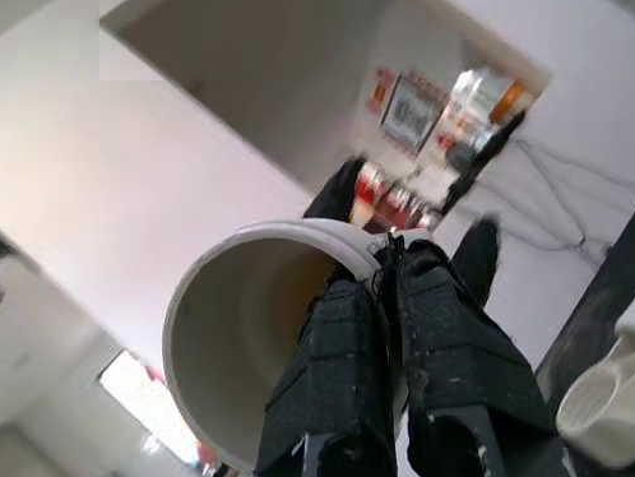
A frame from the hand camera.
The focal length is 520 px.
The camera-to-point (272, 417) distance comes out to 0.07 m.
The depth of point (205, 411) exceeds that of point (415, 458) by 0.04 m.
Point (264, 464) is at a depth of 0.06 m.
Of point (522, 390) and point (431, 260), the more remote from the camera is point (431, 260).
